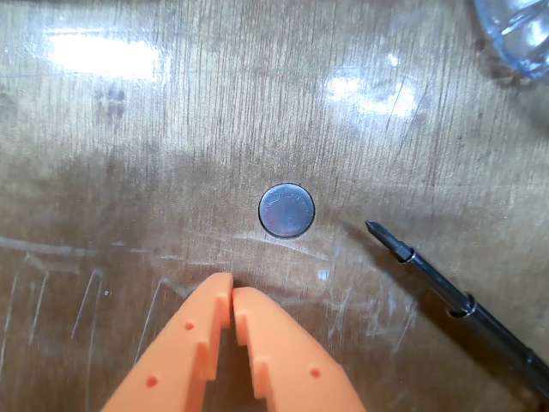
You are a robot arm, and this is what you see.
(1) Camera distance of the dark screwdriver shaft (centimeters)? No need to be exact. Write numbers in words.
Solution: sixteen centimetres
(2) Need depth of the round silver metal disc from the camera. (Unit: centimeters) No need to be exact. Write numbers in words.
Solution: sixteen centimetres
